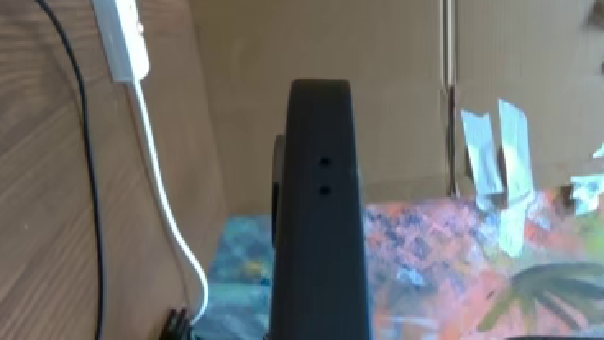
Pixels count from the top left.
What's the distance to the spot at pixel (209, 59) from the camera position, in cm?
94.2 centimetres

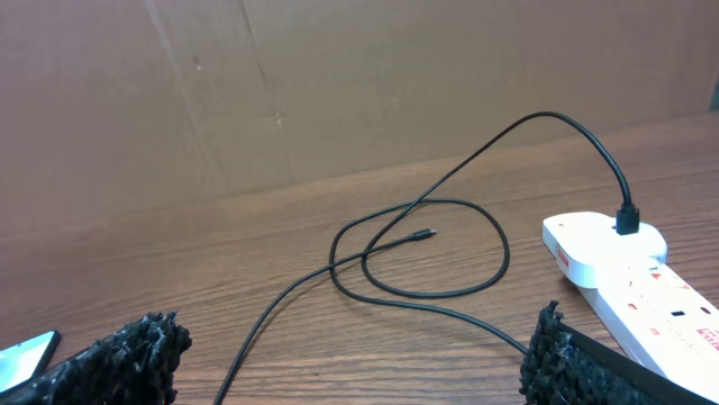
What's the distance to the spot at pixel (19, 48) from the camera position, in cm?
57.6 centimetres

